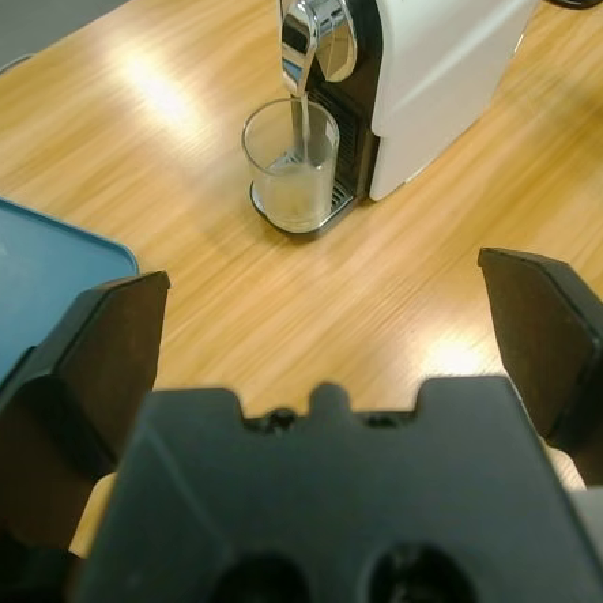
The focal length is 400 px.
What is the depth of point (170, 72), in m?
0.46
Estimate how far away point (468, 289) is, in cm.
37.8
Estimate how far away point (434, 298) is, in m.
0.37
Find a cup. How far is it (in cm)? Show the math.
Location: (291, 134)
Edges: (290, 100), (290, 232)
Size in the image = 232 − 100 = 132 px
Real size ≈ 10.5 cm
Distance from the camera = focal length × real size / size in the image = 400 × 10.5 / 132 = 31.8 cm
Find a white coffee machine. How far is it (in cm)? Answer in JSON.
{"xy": [400, 38], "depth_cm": 23.2}
